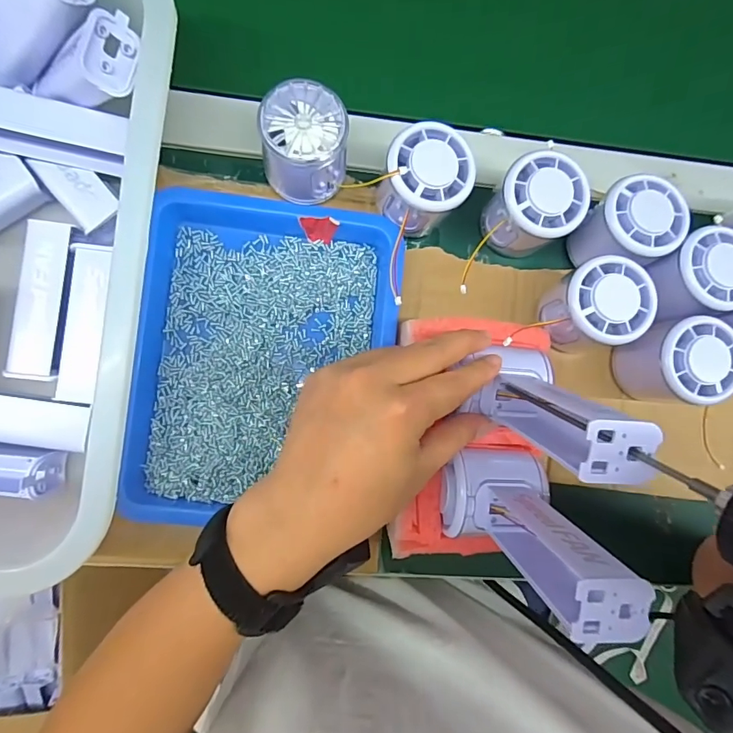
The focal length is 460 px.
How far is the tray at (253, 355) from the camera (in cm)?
31.1
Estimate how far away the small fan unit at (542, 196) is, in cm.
32.1
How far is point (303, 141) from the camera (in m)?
0.28
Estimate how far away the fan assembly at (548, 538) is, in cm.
23.5
